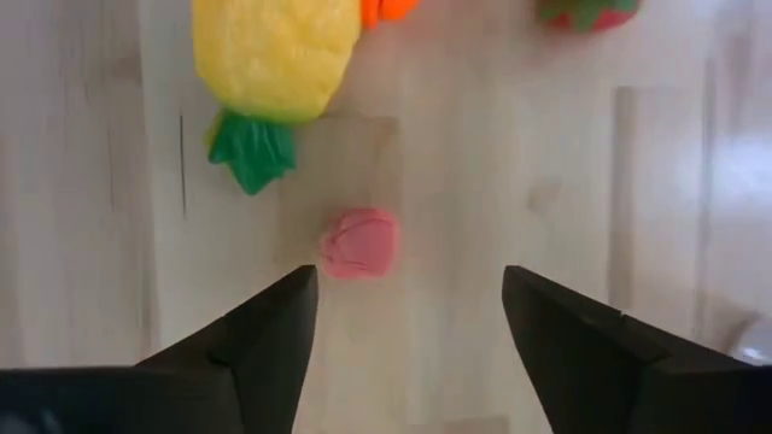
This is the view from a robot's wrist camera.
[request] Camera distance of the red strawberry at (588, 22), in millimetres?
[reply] 130 mm
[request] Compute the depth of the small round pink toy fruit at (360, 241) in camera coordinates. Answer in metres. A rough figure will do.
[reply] 0.14 m
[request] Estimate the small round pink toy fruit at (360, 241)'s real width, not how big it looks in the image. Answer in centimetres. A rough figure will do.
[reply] 3 cm
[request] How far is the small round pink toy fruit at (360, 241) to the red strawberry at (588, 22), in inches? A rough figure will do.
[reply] 4 in
